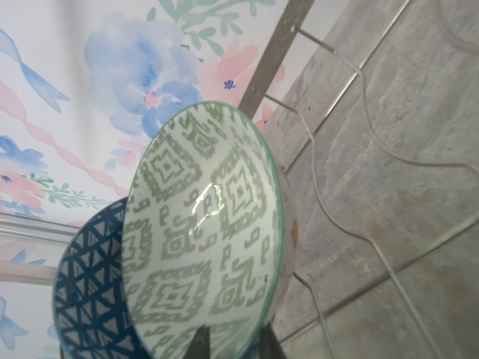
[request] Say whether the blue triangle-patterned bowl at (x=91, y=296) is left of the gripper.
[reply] yes
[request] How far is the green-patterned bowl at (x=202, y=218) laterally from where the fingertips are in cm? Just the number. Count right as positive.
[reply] -2
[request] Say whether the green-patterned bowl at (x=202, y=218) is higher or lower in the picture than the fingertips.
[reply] higher
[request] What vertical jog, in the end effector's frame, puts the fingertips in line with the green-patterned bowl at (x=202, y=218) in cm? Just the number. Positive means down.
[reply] -1
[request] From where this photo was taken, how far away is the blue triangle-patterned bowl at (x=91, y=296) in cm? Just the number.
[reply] 14
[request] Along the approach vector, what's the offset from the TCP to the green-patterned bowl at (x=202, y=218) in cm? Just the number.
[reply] 7
